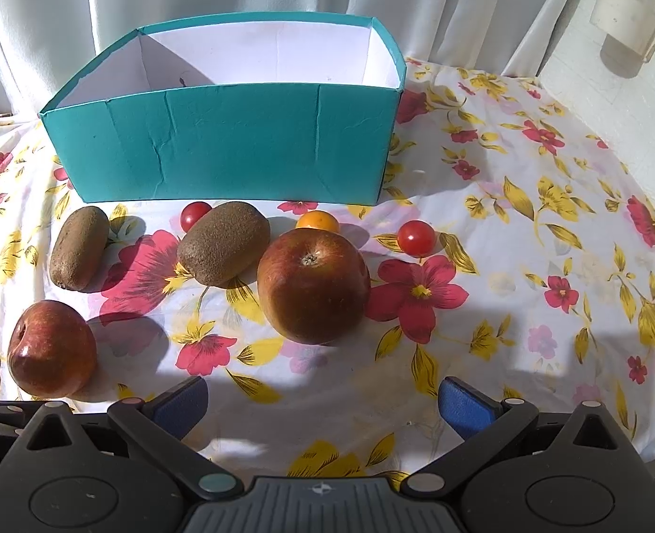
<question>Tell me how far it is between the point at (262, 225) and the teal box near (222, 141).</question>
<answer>About 6.9 centimeters.</answer>
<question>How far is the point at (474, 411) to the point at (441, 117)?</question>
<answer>About 38.4 centimeters.</answer>
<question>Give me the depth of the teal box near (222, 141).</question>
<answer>About 23.5 centimeters.</answer>
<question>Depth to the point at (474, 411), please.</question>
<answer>About 9.8 centimeters.</answer>
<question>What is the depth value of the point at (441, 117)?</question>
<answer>About 39.2 centimeters.</answer>
